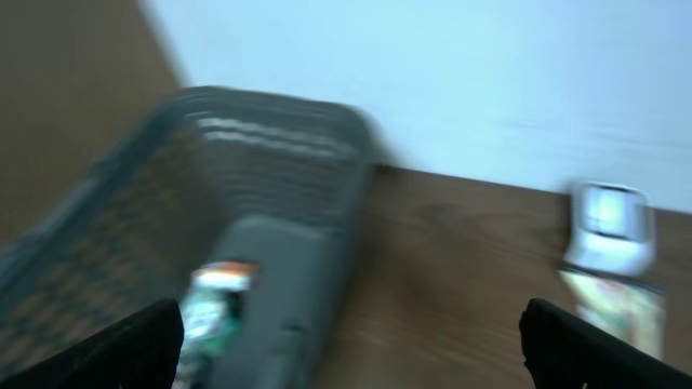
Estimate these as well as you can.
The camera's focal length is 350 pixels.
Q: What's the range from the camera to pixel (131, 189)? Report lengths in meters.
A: Roughly 0.426 m
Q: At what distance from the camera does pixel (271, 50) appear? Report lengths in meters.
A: Roughly 0.600 m
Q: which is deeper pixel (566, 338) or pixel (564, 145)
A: Pixel (564, 145)
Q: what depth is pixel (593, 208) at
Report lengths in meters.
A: Roughly 0.538 m
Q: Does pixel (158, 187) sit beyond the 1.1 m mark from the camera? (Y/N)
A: N
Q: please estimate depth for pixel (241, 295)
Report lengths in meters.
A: Roughly 0.545 m
